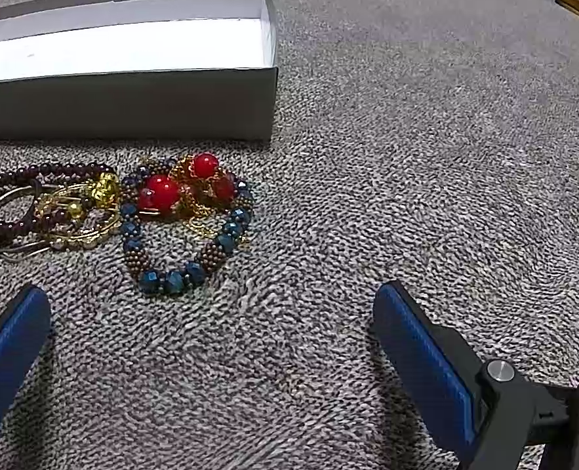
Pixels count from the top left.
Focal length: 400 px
Estimate how far from the lens the surface at (x=347, y=86) is. I need it in cm. Tell me briefly.
It's about 22.9 cm away.
Estimate how far from the lens the surface at (x=7, y=139) is. I need it in cm. Tell me briefly.
It's about 16.8 cm away.
Estimate how far from the lens the surface at (x=18, y=14) is. I need it in cm. Tell me briefly.
It's about 27.1 cm away.
